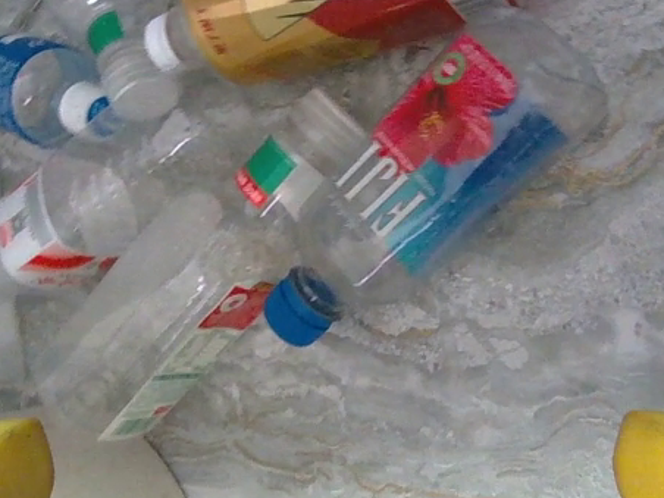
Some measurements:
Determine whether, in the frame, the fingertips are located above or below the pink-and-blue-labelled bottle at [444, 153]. below
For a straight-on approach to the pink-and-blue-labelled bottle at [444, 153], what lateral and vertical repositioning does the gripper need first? right: 0.041 metres / up: 0.008 metres
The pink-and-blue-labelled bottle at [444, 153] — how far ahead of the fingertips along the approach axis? 0.128 metres
